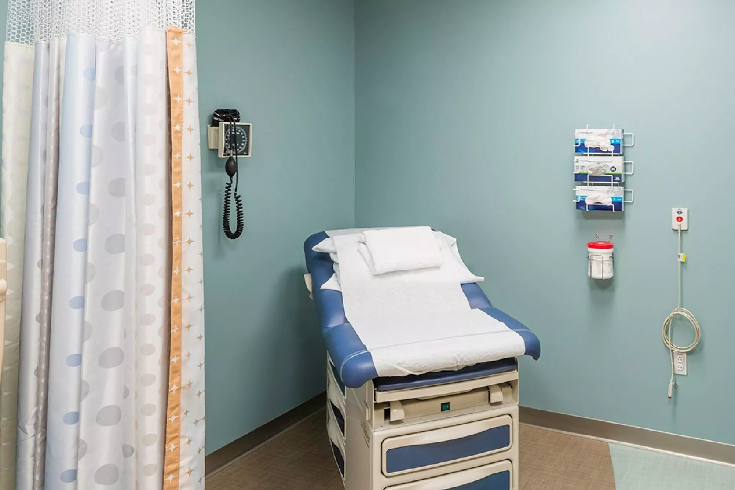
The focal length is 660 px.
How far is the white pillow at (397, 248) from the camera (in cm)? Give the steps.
Opposite edges: (367, 252), (438, 243)
True size: about 29.3 cm
Apparent size = sqrt((438 - 367)^2 + (252 - 243)^2) = 72 px
Distance from the camera = focal length * true size / apparent size = 660 * 29.3 / 72 = 268.6 cm
